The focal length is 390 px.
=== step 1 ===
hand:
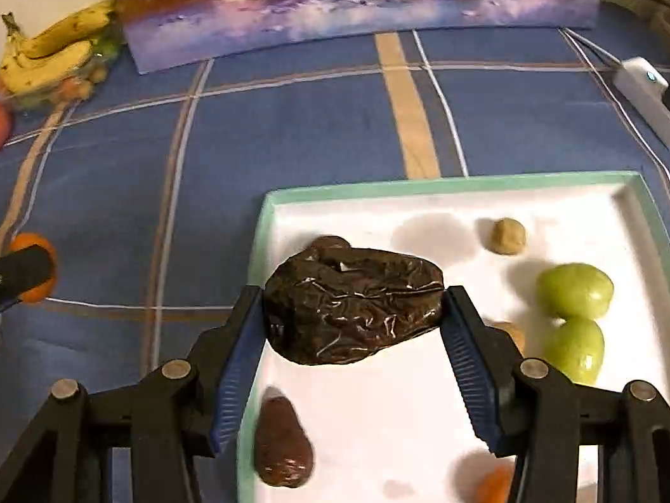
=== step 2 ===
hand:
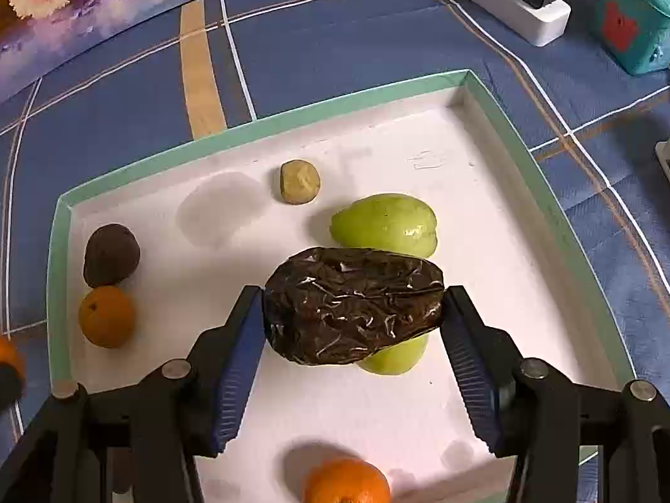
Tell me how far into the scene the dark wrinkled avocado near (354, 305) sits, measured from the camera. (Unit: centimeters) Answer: 10.1
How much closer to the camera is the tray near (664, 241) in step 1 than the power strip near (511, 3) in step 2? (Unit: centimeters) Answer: 6.5
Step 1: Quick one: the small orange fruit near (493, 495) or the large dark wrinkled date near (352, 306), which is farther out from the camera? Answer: small orange fruit
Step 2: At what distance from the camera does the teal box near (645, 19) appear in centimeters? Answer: 22.2
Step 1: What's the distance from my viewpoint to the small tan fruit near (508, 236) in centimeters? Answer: 23.9
